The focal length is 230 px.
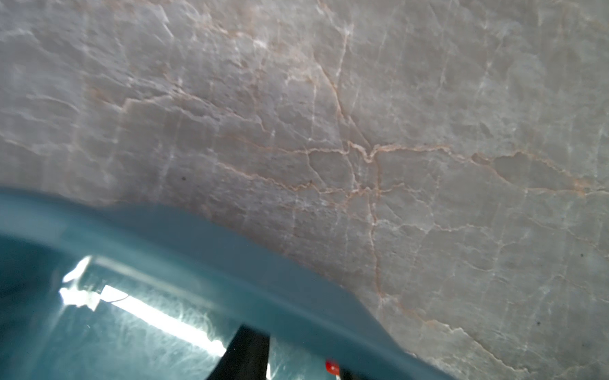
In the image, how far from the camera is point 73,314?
0.304 feet

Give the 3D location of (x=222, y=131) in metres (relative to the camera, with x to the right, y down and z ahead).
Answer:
(-0.035, -0.023, 0.096)

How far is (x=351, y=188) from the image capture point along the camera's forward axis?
10.7 centimetres

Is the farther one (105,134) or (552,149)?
(552,149)

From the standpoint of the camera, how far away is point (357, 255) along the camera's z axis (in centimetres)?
10.9

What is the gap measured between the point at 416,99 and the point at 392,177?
0.118ft

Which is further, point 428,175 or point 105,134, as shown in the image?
point 428,175

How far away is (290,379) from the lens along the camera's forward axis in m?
0.11

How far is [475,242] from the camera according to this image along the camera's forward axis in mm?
119

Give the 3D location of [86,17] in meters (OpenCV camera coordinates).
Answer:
(-0.084, -0.061, 0.086)

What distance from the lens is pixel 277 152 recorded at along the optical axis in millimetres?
100

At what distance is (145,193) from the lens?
0.306 ft

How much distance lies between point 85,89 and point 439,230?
16.3cm

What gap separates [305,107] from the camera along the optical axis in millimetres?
101

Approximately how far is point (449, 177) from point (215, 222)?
0.11 m

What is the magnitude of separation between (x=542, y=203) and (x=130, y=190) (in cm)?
19.9

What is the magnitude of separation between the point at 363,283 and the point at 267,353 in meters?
0.05

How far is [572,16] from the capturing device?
0.390 ft

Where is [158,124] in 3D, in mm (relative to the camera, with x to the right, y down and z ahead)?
(-59, -25, 92)

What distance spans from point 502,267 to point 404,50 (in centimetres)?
11.5

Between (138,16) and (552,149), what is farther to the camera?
(552,149)
